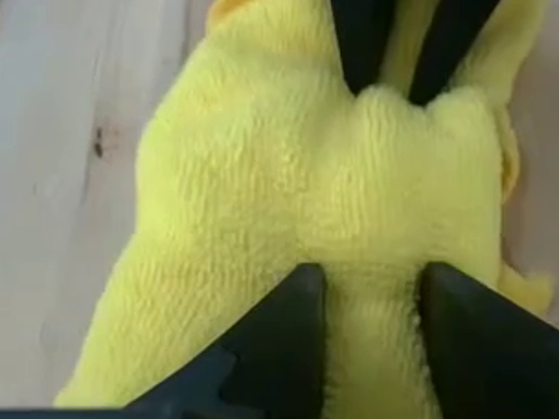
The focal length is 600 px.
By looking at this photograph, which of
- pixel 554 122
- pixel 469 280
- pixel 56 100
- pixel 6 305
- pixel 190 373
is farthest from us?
pixel 56 100

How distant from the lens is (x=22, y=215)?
0.14m

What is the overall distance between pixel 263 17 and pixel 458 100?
0.04 meters

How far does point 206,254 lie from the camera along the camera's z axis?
0.11 m

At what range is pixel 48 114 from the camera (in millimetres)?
159

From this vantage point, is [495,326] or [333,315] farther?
[333,315]

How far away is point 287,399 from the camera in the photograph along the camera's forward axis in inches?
2.58

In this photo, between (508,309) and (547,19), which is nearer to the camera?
(508,309)

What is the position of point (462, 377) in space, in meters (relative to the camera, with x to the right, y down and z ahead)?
(0.026, 0.024, 0.084)

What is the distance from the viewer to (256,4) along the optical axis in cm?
12.5

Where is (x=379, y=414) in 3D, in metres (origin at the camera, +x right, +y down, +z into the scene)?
(0.017, 0.034, 0.099)

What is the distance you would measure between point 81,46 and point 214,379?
5.08 inches

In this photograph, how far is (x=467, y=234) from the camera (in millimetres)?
103

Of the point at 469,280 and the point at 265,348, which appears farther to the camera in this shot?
the point at 469,280

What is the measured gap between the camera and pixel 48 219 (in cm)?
14.3

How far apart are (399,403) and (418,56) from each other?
0.07 m

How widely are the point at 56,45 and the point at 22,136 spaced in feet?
0.10

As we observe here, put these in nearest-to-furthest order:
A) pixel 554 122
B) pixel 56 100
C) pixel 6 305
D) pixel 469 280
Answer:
pixel 469 280
pixel 554 122
pixel 6 305
pixel 56 100

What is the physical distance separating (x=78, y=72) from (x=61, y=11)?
2.7 cm

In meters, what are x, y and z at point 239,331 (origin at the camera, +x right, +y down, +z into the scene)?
(-0.005, 0.016, 0.078)

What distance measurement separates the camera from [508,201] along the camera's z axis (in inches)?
4.30

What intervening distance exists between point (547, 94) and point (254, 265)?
6.8cm

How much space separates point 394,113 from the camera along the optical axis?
0.376 feet
